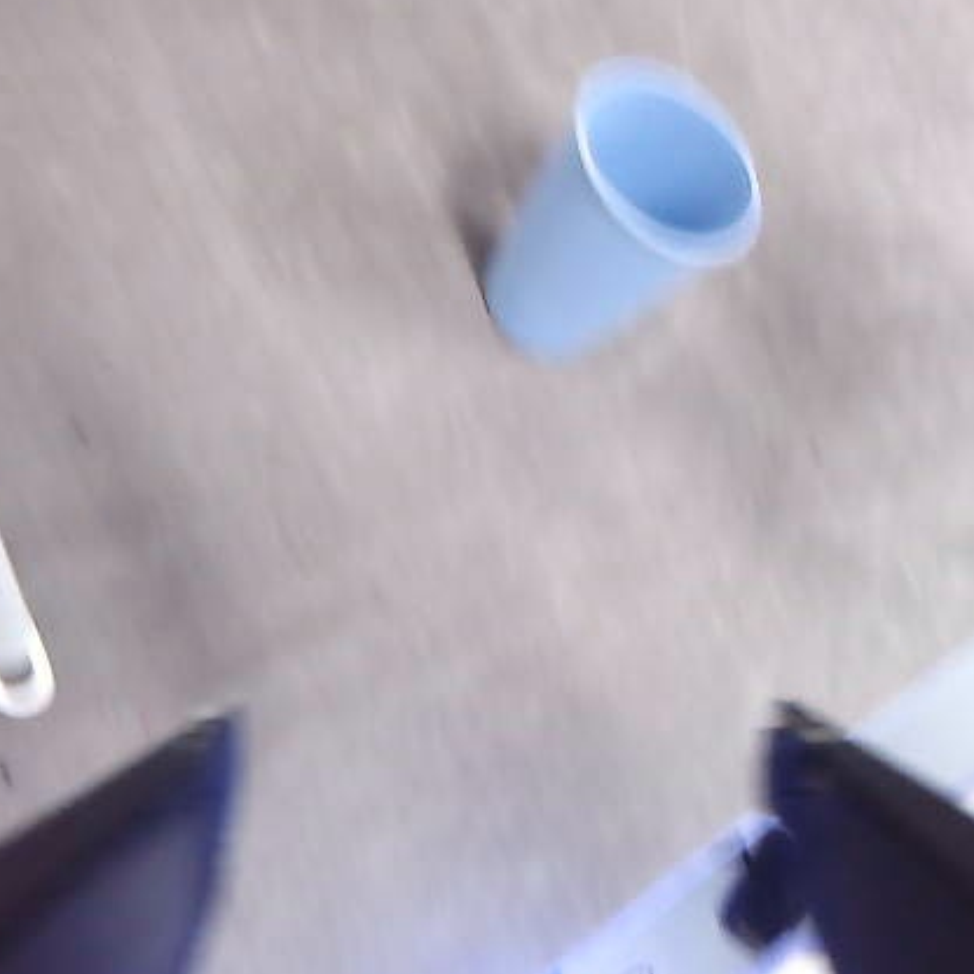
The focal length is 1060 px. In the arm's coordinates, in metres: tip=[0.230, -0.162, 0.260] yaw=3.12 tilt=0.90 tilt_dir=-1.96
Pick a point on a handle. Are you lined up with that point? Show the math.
Handle: pixel (5, 642)
Spot straight below the gripper: (174, 958)
Gap right in the picture ≈ -0.065 m
Gap up in the picture ≈ 0.090 m
Picture right, in the arm's axes = (cos(yaw), sin(yaw)) = (cos(3.12), sin(3.12)) = (-1.000, 0.022)
Picture up, in the arm's axes = (-sin(yaw), cos(yaw)) = (-0.022, -1.000)
Move = gap right · picture right + gap up · picture up = -0.065 · (-1.000, 0.022) + 0.090 · (-0.022, -1.000) = (0.063, -0.091) m
New position = tip + move = (0.230, -0.162) + (0.063, -0.091) = (0.293, -0.253) m
Length of the move = √(0.063² + (-0.091)²) = 0.111 m
Lined up (within 0.02 m)? 0.111 ≥ 0.02, so no
